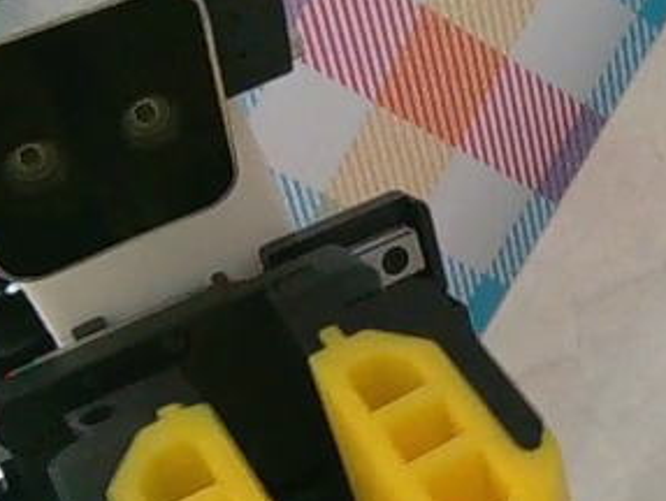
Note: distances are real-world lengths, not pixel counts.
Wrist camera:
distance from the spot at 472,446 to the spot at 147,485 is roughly 0.05 meters
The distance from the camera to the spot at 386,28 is 0.76 meters.
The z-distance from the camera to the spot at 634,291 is 0.63 meters.
